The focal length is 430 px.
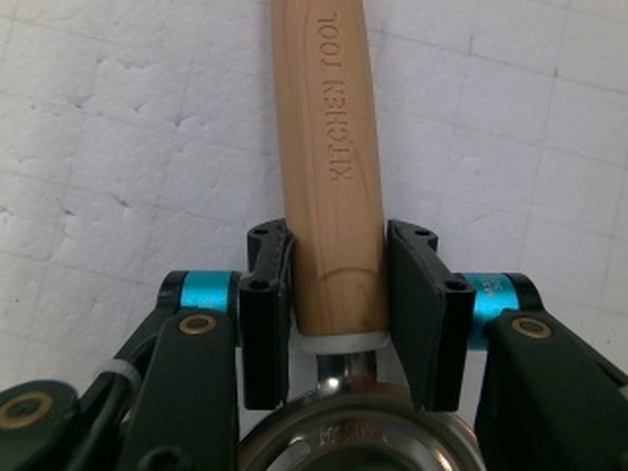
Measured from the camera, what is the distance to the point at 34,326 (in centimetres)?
10.4

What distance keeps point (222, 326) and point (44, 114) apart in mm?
81

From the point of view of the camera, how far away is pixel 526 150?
0.378ft

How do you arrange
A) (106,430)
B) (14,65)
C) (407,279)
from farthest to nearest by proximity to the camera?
1. (14,65)
2. (407,279)
3. (106,430)

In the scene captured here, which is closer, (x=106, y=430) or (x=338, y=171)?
(x=106, y=430)

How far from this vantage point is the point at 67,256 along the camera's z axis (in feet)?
0.344

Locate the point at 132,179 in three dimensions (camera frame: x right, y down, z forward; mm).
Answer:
(-46, -14, 107)

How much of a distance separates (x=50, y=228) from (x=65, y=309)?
0.021 m

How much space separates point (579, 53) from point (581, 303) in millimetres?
67

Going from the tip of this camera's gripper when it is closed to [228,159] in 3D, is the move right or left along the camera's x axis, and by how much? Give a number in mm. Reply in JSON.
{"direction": "left", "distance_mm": 27}

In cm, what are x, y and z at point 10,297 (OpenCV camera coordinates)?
(-7.6, 1.6, 10.3)

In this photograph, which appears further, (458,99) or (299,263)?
(458,99)

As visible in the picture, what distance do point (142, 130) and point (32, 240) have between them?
3.9 cm

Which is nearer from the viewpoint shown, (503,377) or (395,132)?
(503,377)

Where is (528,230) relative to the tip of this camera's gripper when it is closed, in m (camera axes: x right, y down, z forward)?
(0.052, -0.009, 0.001)

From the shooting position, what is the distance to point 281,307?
0.070m

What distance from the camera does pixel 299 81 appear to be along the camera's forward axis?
0.085 meters

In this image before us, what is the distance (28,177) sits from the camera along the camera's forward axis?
10.5 cm

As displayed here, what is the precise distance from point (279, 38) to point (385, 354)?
72 millimetres

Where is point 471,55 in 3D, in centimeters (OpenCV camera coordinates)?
(4.2, -4.8, 11.5)

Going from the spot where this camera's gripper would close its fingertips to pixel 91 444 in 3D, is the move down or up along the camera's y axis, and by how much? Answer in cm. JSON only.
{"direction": "down", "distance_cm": 1.9}

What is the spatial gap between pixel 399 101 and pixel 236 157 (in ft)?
0.149

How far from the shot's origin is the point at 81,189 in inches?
4.16

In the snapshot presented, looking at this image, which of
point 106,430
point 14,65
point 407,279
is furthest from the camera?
point 14,65

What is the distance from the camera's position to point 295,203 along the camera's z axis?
0.085 metres

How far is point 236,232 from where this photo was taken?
0.108m

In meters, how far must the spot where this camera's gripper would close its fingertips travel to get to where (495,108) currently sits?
0.060
